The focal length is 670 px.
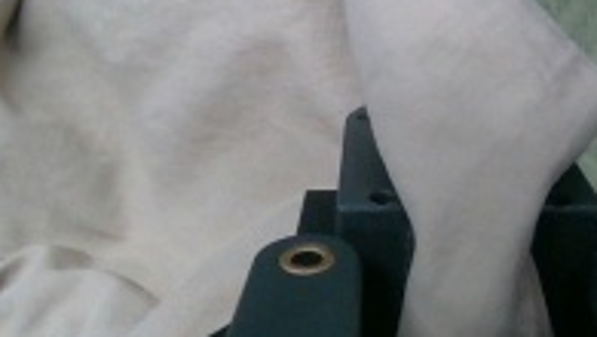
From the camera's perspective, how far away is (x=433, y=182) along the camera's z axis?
7.9 centimetres

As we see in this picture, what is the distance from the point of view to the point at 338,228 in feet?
0.26

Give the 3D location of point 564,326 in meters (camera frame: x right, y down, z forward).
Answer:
(0.033, 0.020, 0.081)

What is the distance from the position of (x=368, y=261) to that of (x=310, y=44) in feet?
0.21

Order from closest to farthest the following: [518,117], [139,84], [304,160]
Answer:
[518,117] → [304,160] → [139,84]

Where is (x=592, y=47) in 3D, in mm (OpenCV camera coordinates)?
(154, -63, 330)

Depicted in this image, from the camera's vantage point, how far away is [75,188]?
16.9 centimetres

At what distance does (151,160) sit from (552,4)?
0.27m

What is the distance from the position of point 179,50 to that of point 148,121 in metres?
0.02

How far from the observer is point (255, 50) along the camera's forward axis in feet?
0.46

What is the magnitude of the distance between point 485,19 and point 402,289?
3.6cm

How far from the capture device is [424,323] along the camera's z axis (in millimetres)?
76

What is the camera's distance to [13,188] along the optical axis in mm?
167

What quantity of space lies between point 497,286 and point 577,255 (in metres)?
0.01

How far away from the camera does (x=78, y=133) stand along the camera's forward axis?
0.17 m

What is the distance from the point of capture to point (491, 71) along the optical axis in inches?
3.14

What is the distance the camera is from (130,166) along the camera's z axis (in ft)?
0.55

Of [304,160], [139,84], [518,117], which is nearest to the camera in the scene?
[518,117]

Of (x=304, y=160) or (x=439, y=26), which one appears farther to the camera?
(x=304, y=160)

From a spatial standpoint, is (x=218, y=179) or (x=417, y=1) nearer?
(x=417, y=1)

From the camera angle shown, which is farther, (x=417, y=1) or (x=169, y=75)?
(x=169, y=75)

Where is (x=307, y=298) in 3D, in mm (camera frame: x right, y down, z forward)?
(1, 13, 68)
